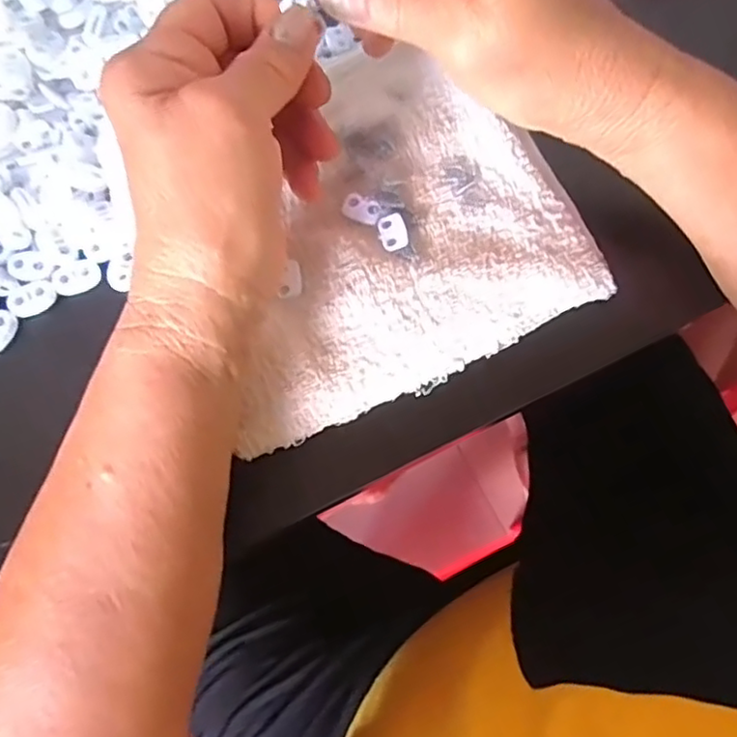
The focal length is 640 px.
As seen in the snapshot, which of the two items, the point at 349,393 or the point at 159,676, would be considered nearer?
the point at 159,676

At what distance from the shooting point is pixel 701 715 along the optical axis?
0.646 ft

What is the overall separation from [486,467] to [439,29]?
85.3cm

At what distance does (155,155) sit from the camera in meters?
0.21

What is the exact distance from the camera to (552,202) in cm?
29.6

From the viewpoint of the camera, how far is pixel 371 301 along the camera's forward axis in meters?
0.28

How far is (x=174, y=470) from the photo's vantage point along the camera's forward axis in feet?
0.74

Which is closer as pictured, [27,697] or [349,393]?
[27,697]

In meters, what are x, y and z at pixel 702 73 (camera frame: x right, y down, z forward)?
(0.122, -0.108, 0.227)

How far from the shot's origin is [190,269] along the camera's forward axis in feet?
0.71

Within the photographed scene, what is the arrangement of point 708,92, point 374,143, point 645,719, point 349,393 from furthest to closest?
1. point 374,143
2. point 349,393
3. point 708,92
4. point 645,719

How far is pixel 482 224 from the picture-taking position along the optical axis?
0.30 metres

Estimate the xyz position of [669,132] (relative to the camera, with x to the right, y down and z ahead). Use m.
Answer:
(0.112, -0.088, 0.233)

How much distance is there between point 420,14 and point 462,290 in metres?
0.11

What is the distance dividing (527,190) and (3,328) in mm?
258

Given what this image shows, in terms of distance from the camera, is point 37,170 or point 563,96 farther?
point 37,170

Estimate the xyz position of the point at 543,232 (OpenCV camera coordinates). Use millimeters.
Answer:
(80, -63, 289)

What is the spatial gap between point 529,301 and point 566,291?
0.02 m

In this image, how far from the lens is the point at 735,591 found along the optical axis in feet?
1.26

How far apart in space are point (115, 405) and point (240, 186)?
8.5 cm

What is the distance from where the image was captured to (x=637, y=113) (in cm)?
23.0

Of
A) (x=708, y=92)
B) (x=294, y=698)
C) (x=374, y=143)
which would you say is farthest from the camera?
(x=294, y=698)

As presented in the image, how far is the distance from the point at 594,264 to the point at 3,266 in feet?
0.93
